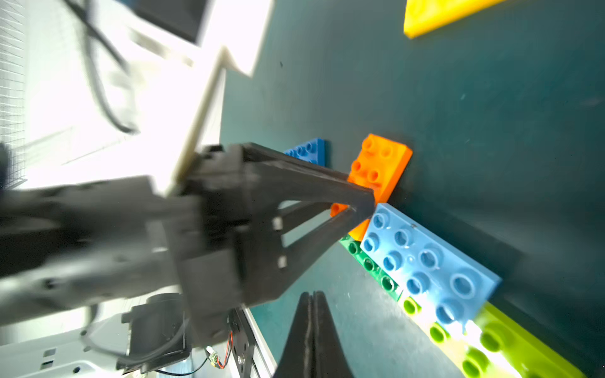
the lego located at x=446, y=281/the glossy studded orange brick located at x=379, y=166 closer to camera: lego
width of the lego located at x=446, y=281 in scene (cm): 3.2
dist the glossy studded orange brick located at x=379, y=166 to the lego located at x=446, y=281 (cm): 7.1
